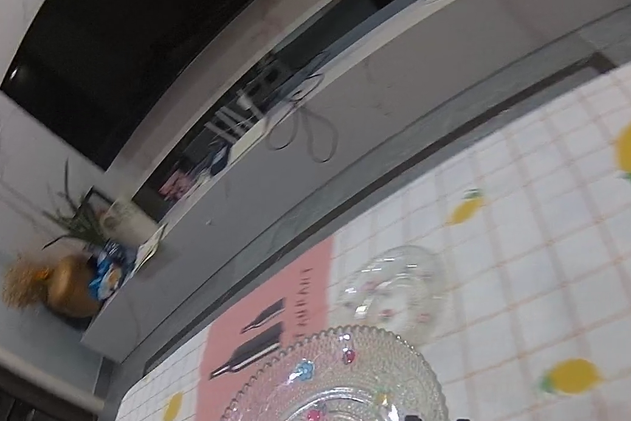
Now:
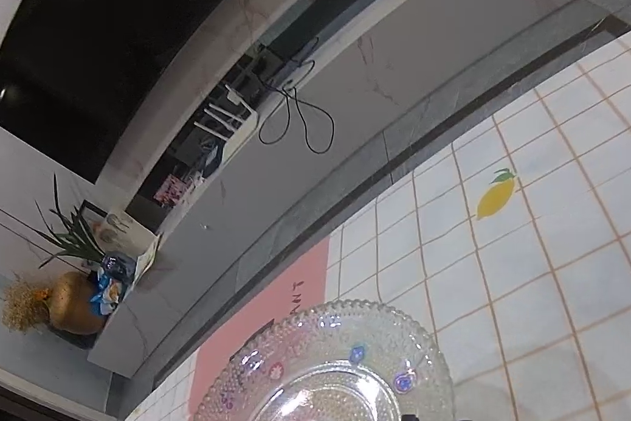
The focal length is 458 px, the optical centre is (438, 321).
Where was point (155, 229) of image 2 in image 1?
[158, 220]
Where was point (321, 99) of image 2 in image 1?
[326, 111]
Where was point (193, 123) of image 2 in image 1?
[204, 123]
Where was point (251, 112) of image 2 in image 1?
[260, 117]
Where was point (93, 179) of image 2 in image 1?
[104, 167]
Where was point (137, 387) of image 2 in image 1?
[126, 372]
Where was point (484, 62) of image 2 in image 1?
[478, 88]
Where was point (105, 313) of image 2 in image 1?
[102, 297]
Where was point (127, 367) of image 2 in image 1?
[119, 351]
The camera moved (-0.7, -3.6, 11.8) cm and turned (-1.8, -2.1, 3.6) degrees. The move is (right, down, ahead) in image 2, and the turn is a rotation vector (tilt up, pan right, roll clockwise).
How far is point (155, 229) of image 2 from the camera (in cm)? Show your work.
Same point in image 1: (158, 220)
Lens distortion: too large to triangulate
Depth ≈ 177.4 cm
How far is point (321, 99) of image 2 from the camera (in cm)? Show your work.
Same point in image 1: (326, 111)
Lens distortion: too large to triangulate
Depth ≈ 126.4 cm
